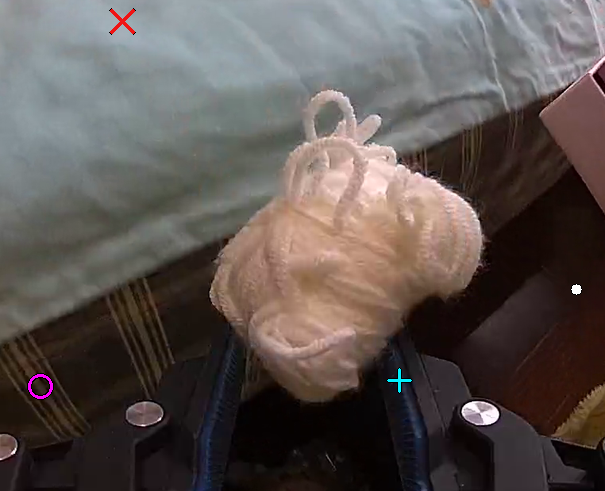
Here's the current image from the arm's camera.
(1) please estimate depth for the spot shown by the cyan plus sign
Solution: ~8.3 cm
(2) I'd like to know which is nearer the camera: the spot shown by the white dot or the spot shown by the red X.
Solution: the spot shown by the red X
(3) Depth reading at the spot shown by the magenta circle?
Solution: ~13.3 cm
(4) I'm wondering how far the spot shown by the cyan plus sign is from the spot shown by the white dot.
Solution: ~84.2 cm
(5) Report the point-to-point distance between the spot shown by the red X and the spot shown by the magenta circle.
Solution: ~12.4 cm
